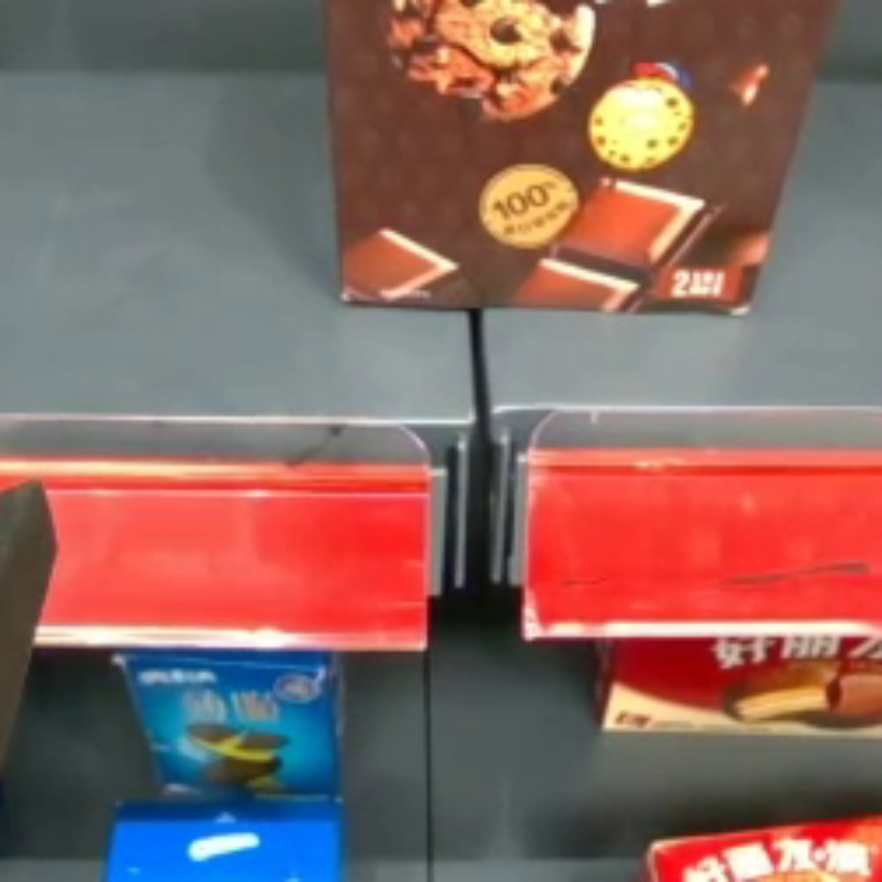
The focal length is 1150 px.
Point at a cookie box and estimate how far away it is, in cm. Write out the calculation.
Location: (572, 106)
Edge pixels: (334, 122), (803, 122)
Size in pixels = 803 − 334 = 469 px
Physical size ≈ 8.4 cm
Depth = focal length × physical size / size in pixels = 1150 × 8.4 / 469 = 20.6 cm
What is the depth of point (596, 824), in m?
0.57
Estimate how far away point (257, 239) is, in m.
0.26
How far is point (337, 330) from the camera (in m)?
0.24
